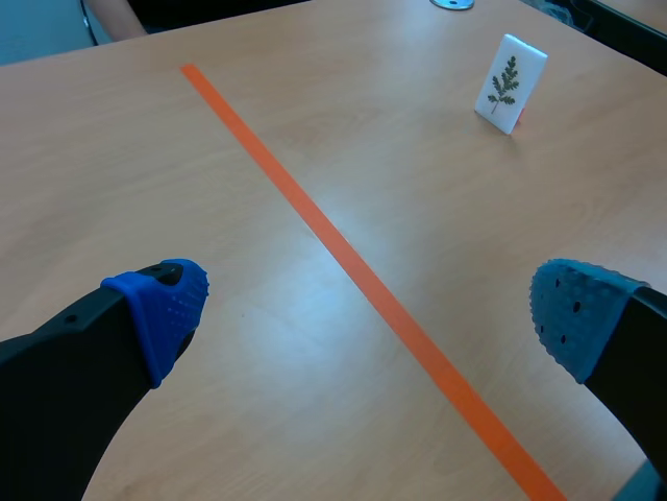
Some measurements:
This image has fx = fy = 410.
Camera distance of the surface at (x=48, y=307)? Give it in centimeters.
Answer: Looks like 30.5cm.
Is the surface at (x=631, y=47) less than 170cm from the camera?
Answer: yes
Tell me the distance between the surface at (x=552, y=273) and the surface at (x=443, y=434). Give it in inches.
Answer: About 8.2in.
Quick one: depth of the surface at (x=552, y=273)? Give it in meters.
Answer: 0.099m from the camera.
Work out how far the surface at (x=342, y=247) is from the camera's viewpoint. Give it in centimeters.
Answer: The surface at (x=342, y=247) sits about 35.3cm away.
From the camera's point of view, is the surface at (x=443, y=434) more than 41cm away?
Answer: no
